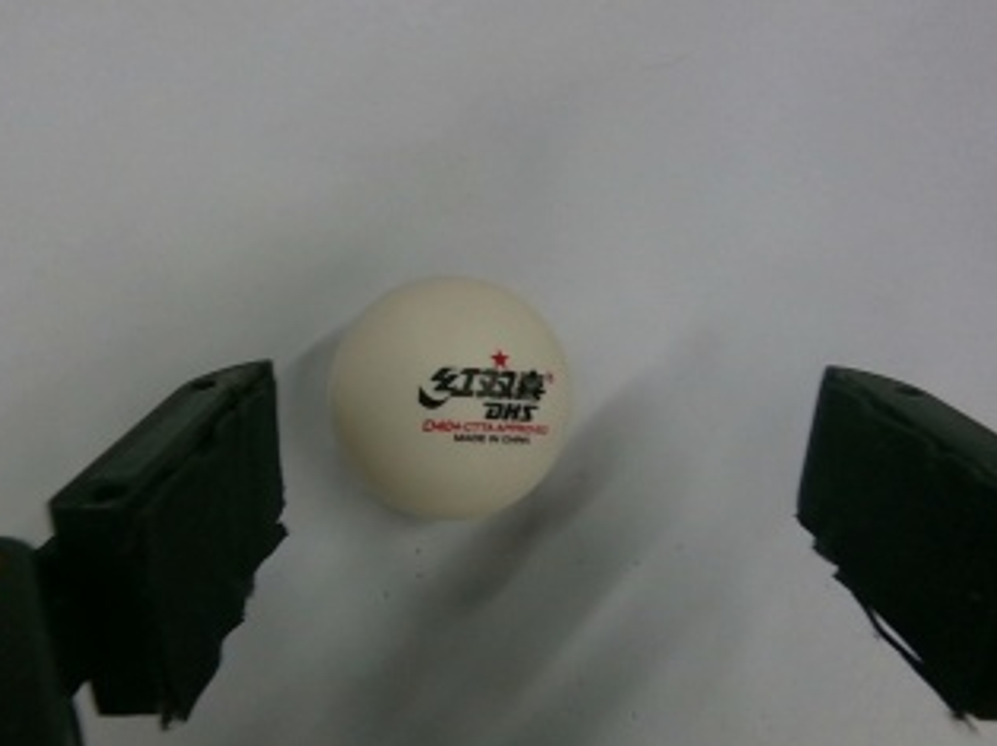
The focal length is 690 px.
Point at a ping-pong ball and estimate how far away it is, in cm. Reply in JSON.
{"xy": [449, 373], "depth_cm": 9.5}
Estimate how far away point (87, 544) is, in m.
0.062
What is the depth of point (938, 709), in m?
0.124
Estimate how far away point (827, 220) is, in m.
0.155
